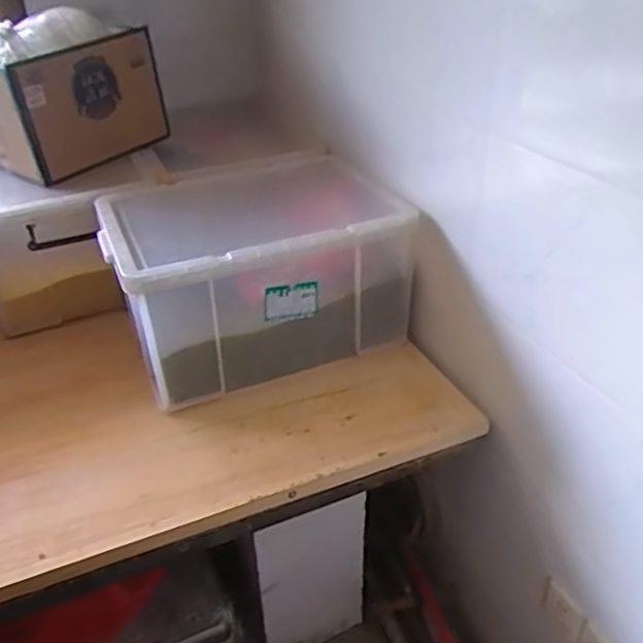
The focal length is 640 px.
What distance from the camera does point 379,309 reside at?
4.583 feet

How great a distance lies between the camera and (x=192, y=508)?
1038 mm

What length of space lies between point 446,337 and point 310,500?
485mm

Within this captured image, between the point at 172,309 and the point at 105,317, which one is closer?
the point at 172,309

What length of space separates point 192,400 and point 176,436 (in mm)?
96

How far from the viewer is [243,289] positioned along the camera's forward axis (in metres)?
1.19

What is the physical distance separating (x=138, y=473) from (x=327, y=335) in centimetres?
47.0

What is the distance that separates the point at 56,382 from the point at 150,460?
0.32 metres

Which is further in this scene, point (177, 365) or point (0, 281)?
point (0, 281)

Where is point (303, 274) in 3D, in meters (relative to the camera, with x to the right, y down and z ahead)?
(-0.035, -0.092, 1.251)

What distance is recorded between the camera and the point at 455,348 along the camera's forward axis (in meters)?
1.39

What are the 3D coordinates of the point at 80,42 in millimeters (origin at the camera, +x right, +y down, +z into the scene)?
(-584, -676, 1554)

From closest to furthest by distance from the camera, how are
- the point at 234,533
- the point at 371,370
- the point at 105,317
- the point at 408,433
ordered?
the point at 234,533, the point at 408,433, the point at 371,370, the point at 105,317

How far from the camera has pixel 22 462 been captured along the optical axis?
1.15 metres

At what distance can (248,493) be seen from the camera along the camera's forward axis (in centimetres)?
106.8

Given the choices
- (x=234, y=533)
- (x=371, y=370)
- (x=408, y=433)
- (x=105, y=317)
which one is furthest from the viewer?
(x=105, y=317)

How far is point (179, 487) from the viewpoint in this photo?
1.09m

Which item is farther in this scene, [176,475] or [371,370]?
[371,370]

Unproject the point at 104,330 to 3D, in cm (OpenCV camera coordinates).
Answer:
(-51.0, 2.1, 150.4)

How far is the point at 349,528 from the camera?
1.42 metres

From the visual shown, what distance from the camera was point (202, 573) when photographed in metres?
1.52

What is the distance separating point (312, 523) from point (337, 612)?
1.057 feet

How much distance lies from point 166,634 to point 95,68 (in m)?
1.29
